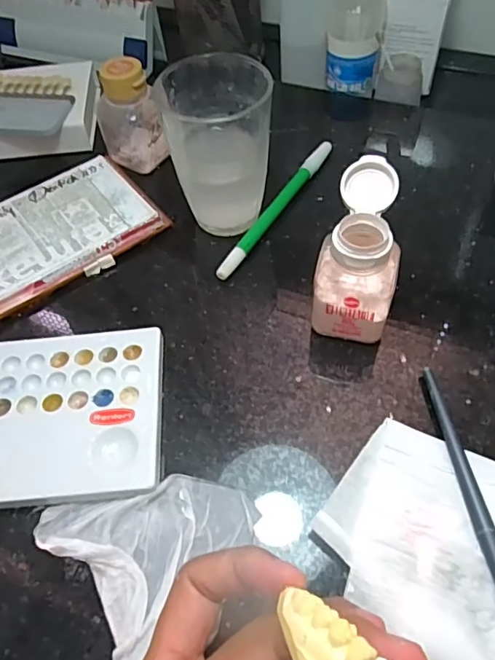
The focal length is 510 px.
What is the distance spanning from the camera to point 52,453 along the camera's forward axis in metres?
0.256

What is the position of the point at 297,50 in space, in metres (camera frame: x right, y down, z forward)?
(0.042, -0.238, 0.439)

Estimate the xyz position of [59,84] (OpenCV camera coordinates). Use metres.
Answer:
(-0.150, -0.195, 0.409)

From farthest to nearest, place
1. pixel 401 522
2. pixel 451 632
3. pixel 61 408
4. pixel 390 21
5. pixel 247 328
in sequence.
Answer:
pixel 390 21 > pixel 247 328 > pixel 61 408 > pixel 401 522 > pixel 451 632

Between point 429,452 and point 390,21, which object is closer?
point 429,452

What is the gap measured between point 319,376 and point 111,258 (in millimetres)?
156

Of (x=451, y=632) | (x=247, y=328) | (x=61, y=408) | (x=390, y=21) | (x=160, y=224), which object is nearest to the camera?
(x=451, y=632)

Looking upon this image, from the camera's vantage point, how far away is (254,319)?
30.9 centimetres

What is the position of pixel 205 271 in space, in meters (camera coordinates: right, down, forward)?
(-0.027, -0.038, 0.332)

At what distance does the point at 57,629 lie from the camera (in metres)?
0.221

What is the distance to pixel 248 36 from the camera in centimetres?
48.5

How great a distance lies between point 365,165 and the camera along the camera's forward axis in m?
0.267

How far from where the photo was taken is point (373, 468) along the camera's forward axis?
24.5 cm

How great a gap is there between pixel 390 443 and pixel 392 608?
7.3 centimetres

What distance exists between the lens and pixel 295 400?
0.906 feet

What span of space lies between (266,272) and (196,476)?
0.137 metres

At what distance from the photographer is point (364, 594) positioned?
0.698ft

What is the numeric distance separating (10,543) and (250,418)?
0.129 metres

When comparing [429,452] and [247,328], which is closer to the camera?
[429,452]

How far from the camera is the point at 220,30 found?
473mm

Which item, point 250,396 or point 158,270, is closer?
point 250,396

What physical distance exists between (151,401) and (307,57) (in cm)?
33.7

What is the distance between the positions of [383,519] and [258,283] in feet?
0.514
